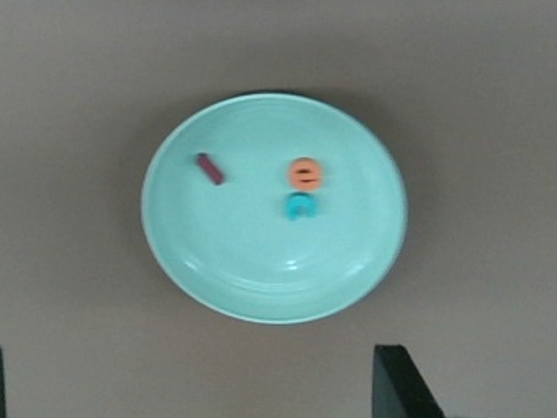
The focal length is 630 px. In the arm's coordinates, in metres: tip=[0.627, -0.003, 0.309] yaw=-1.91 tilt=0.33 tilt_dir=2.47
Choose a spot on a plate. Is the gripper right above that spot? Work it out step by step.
Plate: pixel (266, 237)
Where the gripper would land: (261, 40)
Error right in the image: about 0.004 m
Error up in the image: about -0.160 m
Image right, in the arm's axes = (cos(yaw), sin(yaw)) = (cos(-1.91), sin(-1.91)) = (-0.333, -0.943)
Image up, in the arm's axes = (-sin(yaw), cos(yaw)) = (0.943, -0.333)
Move = error right * image right + error up * image up = 0.004 * (-0.333, -0.943) + (-0.160) * (0.943, -0.333) = (-0.152, 0.050) m
Goal = tip + move = (0.627, -0.003) + (-0.152, 0.050) = (0.475, 0.047) m
Length of the move = sqrt((-0.152)^2 + 0.050^2) = 0.160 m
Lined up (within 0.02 m)? 0.160 >= 0.02, so no
